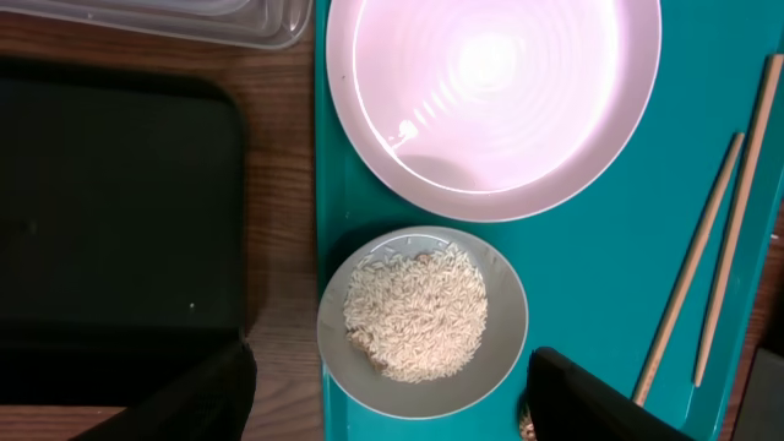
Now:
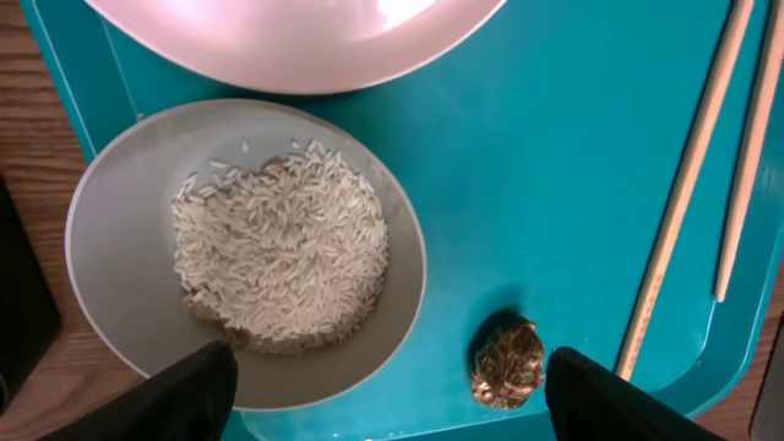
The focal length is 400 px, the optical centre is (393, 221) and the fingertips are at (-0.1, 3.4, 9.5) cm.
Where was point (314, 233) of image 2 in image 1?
[444, 302]
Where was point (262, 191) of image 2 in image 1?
[415, 271]
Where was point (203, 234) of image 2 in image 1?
[369, 293]
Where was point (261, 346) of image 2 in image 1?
[393, 374]
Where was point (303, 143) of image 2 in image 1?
[445, 244]
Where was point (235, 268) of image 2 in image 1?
[389, 319]
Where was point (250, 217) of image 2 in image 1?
[405, 286]
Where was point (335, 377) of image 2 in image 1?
[447, 401]
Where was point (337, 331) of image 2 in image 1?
[447, 370]
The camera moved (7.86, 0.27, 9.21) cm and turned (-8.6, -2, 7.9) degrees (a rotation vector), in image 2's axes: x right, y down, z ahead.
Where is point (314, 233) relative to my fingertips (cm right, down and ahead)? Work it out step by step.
Same point in image 1: (444, 302)
Lens distortion: small
Corrected for the turn = (444, 302) rotated by (8.6, 2, -7.9) degrees = (464, 233)
Disparity in x = 464 - 314 = 150 px
Pixels from centre = 464 - 393 = 71 px
Depth = (focal length · move right - pixels from centre · move ahead) / disparity = (400 · 7.86 - 71 · 9.21) / 150 = (3144 - 653.91) / 150 = 2490.09 / 150 = 16.6 cm
Right of the camera = (x - centre x) · depth / focal length = (314 - 393) · 16.6 / 400 = -3.3 cm
Down from the camera = (y - centre y) · depth / focal length = (233 - 221) · 16.6 / 400 = 0.5 cm
Offset = (right, down, depth) - fingertips = (-3.3, 0.5, 16.6) - (-0.1, 3.4, 9.5) = (-3.2, -2.9, 7.1) cm
Between the fingers? no
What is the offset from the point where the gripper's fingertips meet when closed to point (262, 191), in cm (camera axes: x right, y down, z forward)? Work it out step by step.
Same point in image 1: (415, 271)
Lens distortion: small
Corrected for the turn = (415, 271) rotated by (8.6, 2, -7.9) degrees = (431, 206)
Disparity in x = 431 - 262 = 169 px
Pixels from centre = 431 - 393 = 38 px
Depth = (focal length · move right - pixels from centre · move ahead) / disparity = (400 · 7.86 - 38 · 9.21) / 169 = (3144 - 349.98) / 169 = 2794.02 / 169 = 16.5 cm
Right of the camera = (x - centre x) · depth / focal length = (262 - 393) · 16.5 / 400 = -5.4 cm
Down from the camera = (y - centre y) · depth / focal length = (191 - 221) · 16.5 / 400 = -1.2 cm
Offset = (right, down, depth) - fingertips = (-5.4, -1.2, 16.5) - (-0.1, 3.4, 9.5) = (-5.3, -4.6, 7.0) cm
Between the fingers? no
